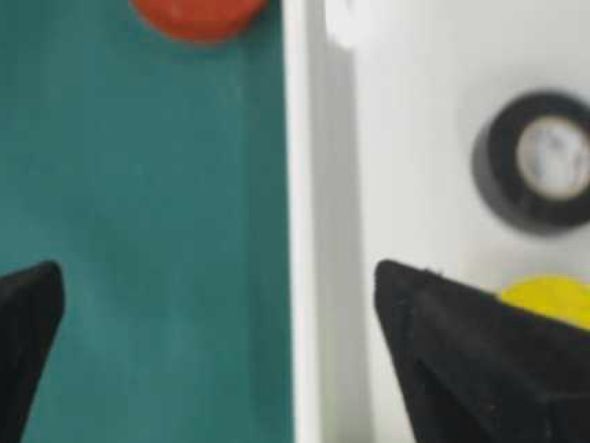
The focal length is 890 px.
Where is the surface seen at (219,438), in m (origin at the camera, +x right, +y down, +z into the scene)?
(-0.032, 0.091, 0.370)

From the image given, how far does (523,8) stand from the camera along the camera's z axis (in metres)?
0.445

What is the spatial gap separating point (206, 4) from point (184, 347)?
0.151 metres

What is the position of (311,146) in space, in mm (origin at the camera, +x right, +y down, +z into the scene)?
(7, -31, 368)

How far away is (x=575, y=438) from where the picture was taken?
0.084 meters

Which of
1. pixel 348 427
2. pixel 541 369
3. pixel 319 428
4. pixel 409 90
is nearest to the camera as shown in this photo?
pixel 541 369

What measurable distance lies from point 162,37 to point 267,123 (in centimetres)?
6.2

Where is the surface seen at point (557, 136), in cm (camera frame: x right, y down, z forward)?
(11.8, -3.8, 41.3)

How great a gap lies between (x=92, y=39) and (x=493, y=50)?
7.42 inches

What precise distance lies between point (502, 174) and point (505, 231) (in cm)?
3.1

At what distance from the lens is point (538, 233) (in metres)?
0.411

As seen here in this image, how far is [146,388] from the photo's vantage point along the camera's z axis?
14.55 inches

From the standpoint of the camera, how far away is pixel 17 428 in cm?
13.3

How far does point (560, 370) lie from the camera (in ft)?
0.320

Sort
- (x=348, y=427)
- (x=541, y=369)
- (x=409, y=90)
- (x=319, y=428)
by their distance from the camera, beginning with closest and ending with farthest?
(x=541, y=369)
(x=319, y=428)
(x=348, y=427)
(x=409, y=90)

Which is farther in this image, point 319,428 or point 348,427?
point 348,427

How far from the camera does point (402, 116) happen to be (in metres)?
0.420

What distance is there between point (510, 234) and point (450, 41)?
9.6 centimetres

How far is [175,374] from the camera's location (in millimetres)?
373

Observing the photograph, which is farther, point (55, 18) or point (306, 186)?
point (55, 18)

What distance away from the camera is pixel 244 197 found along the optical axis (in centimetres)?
39.8

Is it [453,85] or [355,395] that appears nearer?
[355,395]

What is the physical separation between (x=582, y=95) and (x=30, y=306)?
360 millimetres
